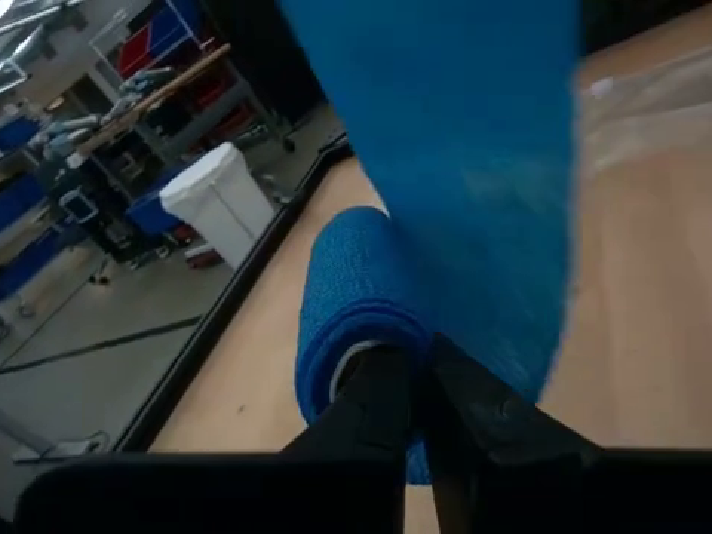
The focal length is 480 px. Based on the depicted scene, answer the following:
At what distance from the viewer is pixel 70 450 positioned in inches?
86.71

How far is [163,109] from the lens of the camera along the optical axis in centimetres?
365.9

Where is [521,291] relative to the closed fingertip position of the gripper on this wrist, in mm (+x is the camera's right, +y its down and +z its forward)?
(36, -13, 33)

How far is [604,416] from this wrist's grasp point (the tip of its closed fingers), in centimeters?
14.1

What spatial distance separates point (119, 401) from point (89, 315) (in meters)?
1.720

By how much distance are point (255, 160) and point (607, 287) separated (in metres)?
4.278

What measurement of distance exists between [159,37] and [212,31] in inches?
22.91

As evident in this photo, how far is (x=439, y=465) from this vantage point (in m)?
0.083

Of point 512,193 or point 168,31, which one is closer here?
point 512,193

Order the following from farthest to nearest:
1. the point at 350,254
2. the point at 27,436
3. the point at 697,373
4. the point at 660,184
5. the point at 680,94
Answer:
the point at 27,436 > the point at 680,94 > the point at 660,184 > the point at 697,373 > the point at 350,254

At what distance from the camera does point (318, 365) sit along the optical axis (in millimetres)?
94

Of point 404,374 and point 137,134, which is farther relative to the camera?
point 137,134

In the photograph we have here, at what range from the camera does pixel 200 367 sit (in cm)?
44.3

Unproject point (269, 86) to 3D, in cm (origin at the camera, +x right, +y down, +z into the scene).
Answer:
(-78.0, -162.7, 436.8)

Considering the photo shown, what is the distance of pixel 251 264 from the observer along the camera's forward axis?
1.720 feet

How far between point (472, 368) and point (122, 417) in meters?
2.496

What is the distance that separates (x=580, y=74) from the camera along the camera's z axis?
0.465 m

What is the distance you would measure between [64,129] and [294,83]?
1956mm

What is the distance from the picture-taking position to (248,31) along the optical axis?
4202 millimetres

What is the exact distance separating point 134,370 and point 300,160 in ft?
6.234

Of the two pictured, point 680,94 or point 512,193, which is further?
point 680,94

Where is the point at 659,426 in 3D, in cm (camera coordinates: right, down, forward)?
(12.2, 6.4, 18.7)

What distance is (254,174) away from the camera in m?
4.020

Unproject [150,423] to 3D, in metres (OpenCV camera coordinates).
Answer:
(-0.168, 0.128, 0.396)

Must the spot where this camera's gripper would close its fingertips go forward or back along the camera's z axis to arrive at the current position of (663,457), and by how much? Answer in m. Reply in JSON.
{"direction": "back", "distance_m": 0.075}

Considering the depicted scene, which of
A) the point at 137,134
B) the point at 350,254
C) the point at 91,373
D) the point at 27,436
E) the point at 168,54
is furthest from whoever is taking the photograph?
the point at 168,54

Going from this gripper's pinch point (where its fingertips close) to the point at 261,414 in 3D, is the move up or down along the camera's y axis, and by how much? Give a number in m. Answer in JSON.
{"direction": "down", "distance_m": 0.084}
